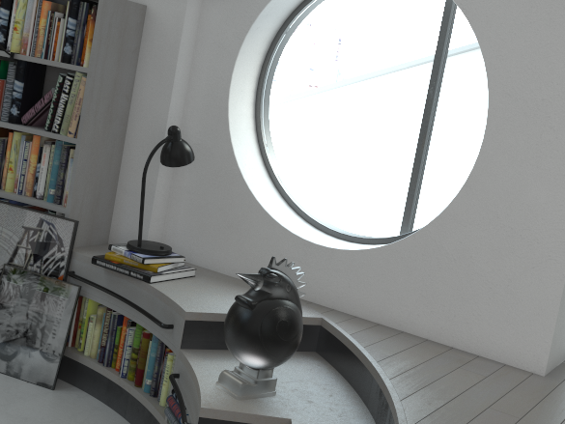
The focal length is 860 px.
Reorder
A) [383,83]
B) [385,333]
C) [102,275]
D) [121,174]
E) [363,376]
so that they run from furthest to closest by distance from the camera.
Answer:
[383,83] → [121,174] → [102,275] → [385,333] → [363,376]

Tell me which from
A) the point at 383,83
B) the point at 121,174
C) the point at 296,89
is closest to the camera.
the point at 121,174

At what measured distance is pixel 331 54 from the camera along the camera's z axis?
116ft

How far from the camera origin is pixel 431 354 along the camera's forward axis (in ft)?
12.7

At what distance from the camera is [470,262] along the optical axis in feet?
13.1

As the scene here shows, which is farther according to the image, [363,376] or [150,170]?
[150,170]

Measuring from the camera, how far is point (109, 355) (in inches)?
178

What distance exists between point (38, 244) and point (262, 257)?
120 centimetres

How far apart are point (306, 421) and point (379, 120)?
21621mm

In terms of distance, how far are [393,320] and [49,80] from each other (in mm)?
2424

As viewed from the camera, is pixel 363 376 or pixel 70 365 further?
pixel 70 365

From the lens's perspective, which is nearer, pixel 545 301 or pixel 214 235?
pixel 545 301

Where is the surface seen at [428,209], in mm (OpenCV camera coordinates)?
(7035, -138, 40931)

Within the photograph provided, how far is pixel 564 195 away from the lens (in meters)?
3.74

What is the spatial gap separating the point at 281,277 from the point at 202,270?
4.39ft

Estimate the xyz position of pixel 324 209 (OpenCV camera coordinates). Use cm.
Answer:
(124, -9, 2484)

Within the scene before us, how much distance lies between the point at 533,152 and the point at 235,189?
165 cm

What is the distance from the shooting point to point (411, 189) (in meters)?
21.8

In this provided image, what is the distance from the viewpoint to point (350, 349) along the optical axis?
386 centimetres

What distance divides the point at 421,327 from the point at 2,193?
7.87 ft

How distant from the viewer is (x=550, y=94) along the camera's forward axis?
3.76 meters

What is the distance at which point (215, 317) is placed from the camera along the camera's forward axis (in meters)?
3.94

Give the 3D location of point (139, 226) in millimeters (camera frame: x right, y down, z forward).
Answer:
(-717, 71, 4386)
